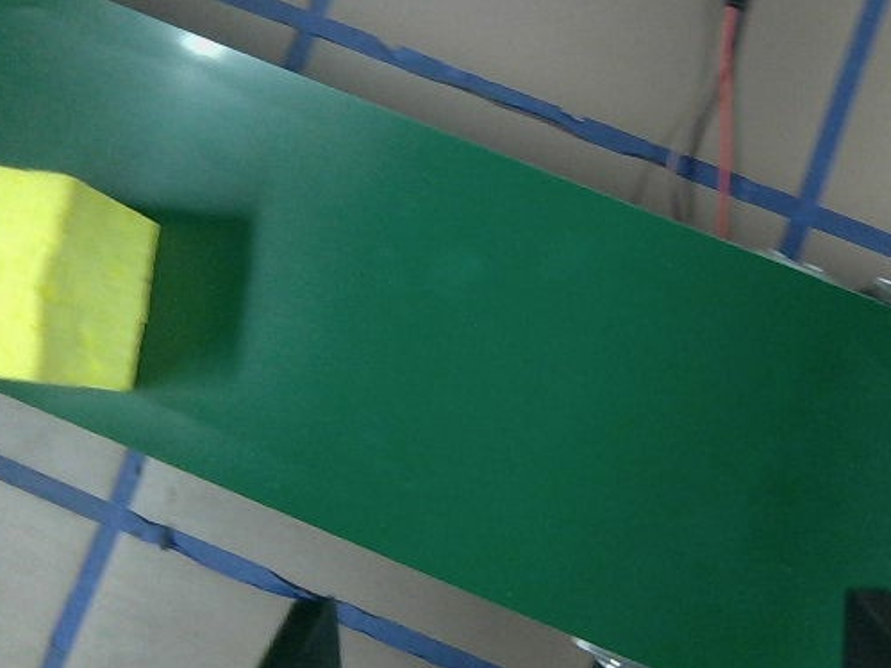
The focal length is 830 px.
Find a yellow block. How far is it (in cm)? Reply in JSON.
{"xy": [49, 259], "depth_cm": 25.6}
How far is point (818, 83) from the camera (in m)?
0.367
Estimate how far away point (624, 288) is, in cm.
29.2
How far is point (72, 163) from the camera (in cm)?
30.3
